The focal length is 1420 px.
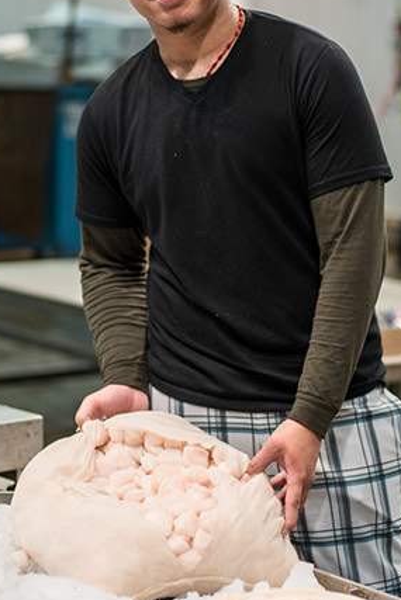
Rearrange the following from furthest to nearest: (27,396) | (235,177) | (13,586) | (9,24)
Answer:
1. (9,24)
2. (27,396)
3. (235,177)
4. (13,586)

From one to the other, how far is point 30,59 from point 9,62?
0.29m

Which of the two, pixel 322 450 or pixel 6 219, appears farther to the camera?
pixel 6 219

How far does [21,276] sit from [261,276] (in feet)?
13.1

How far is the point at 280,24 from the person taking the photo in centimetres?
206

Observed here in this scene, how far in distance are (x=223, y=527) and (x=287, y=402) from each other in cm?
49

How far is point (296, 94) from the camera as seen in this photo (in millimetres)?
1975

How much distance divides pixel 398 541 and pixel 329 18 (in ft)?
40.4

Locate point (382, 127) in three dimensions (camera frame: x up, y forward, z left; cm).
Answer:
(165, 1348, -173)

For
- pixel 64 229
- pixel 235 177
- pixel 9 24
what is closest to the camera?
pixel 235 177

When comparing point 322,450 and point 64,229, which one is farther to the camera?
point 64,229

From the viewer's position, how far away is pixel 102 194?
2.27m

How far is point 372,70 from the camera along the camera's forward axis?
13.6 meters

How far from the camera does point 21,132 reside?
1127 centimetres

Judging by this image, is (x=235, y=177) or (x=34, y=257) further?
(x=34, y=257)

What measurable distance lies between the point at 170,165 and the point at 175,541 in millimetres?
648

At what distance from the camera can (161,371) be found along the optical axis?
221cm

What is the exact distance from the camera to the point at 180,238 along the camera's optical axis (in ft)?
6.89

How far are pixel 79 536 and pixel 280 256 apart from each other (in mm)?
584

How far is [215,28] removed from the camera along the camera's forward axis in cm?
204

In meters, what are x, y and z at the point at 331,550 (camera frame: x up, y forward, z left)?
(-0.38, 2.17, -0.20)

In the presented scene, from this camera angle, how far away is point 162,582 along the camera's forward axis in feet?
5.31

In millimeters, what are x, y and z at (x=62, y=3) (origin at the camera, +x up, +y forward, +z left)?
(2770, 13193, 1287)
